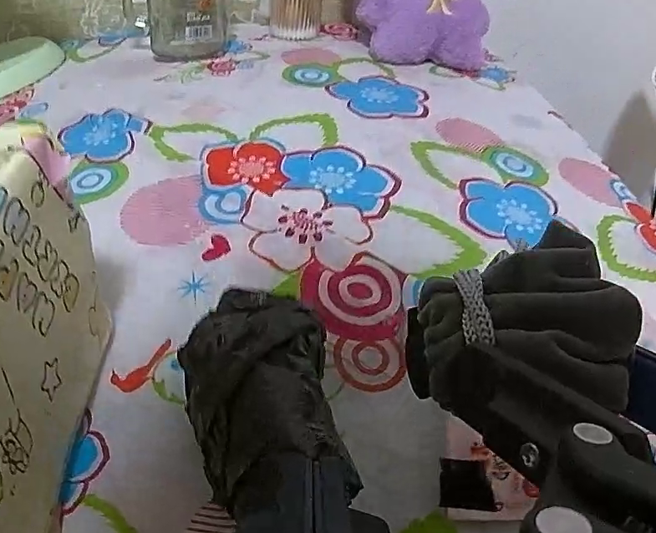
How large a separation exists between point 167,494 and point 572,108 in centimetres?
77.0

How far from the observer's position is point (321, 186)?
11.76 inches

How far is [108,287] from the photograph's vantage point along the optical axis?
0.226m

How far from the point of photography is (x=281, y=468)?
0.110m

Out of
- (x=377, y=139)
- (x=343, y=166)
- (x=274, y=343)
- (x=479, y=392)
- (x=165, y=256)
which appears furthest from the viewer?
(x=377, y=139)

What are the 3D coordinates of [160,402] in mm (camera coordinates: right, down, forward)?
(-64, 51, 183)

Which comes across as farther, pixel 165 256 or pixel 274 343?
pixel 165 256

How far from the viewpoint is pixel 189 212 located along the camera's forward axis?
10.76 inches

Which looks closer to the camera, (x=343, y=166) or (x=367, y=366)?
(x=367, y=366)

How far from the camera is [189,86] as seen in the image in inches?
16.13

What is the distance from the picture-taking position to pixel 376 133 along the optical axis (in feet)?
1.176

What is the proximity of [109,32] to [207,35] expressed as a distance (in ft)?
0.657

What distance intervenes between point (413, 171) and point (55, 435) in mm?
254

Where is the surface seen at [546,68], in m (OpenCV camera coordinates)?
(0.314, -0.293, 0.659)

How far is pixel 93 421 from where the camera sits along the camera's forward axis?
173mm

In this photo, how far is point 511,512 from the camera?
0.516 feet

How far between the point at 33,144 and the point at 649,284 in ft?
1.020

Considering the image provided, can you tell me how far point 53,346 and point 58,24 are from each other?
0.562m

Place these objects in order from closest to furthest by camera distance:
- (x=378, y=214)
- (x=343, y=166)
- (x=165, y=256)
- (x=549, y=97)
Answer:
(x=165, y=256)
(x=378, y=214)
(x=343, y=166)
(x=549, y=97)

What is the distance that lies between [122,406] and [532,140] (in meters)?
0.354

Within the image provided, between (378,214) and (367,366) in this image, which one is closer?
(367,366)

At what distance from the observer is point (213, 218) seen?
0.884 ft

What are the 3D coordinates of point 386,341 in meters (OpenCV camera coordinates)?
(0.025, 0.031, 0.215)
